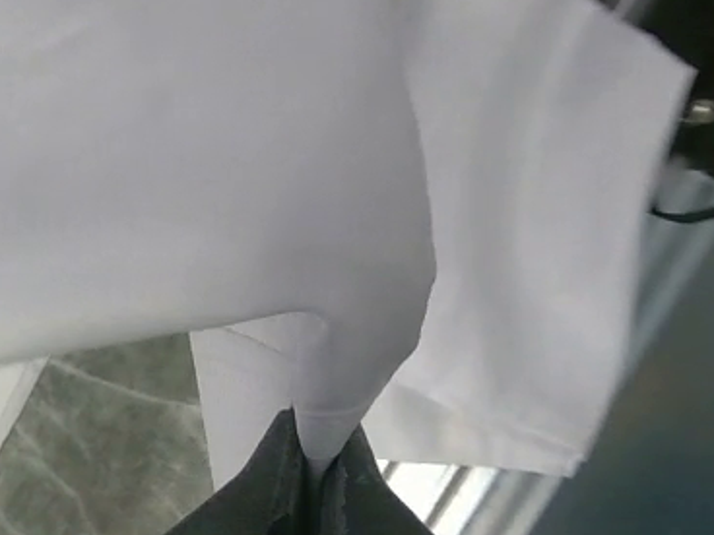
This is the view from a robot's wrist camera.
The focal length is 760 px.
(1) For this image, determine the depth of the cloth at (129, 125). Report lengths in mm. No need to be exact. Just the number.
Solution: 243
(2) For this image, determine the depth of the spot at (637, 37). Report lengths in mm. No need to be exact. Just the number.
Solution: 301
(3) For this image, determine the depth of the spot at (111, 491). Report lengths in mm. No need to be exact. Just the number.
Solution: 303
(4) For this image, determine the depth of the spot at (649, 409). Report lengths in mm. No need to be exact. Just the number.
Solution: 332
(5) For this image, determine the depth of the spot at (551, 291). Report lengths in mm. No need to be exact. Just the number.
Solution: 301
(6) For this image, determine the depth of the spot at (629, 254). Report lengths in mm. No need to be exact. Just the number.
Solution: 299
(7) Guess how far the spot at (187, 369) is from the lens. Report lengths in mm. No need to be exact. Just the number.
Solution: 301
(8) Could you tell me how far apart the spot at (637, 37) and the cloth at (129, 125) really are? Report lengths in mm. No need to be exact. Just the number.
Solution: 194
